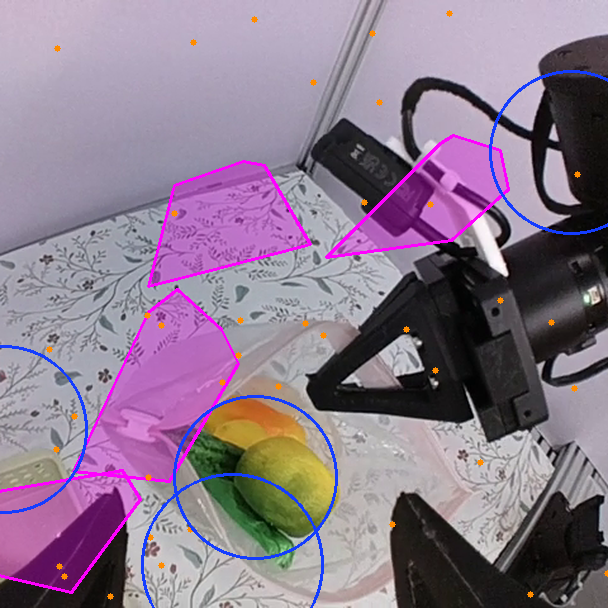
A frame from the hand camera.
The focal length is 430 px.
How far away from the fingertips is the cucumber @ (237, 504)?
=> About 19.7 cm straight-line.
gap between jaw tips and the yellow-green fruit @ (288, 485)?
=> About 16.9 cm.
